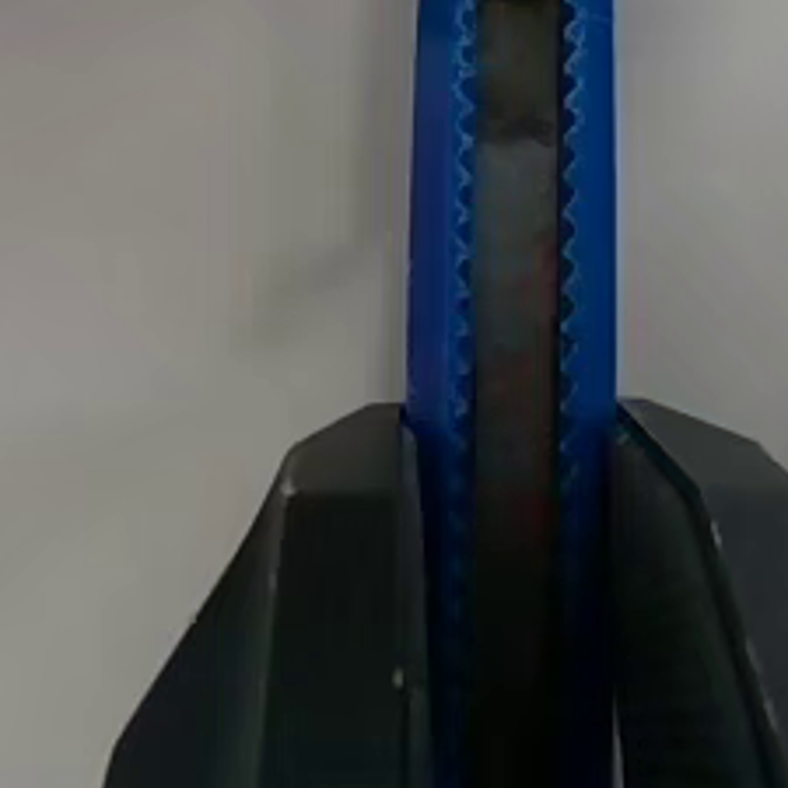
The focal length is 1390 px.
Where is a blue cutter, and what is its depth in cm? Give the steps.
Pixel: (516, 309)
Edge pixels: (406, 307), (616, 311)
Size in the image = √((616 - 406)² + (311 - 307)²) = 210 px
Actual size ≈ 1.5 cm
Distance = focal length · actual size / size in the image = 1390 · 1.5 / 210 = 9.9 cm
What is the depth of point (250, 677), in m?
0.07
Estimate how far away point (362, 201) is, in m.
0.12
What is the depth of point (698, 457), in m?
0.08
